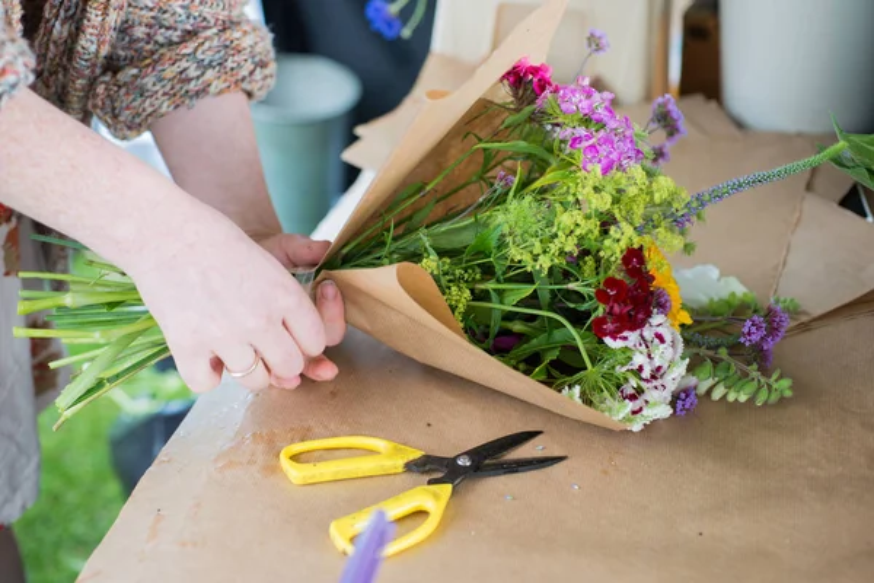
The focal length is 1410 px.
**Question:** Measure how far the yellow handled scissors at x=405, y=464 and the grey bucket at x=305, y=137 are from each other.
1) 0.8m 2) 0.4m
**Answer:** 1)

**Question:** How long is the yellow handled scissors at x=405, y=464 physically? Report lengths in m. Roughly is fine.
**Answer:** 0.2m

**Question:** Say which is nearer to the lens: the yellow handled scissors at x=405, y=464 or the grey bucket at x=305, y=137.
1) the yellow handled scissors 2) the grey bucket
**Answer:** 1)

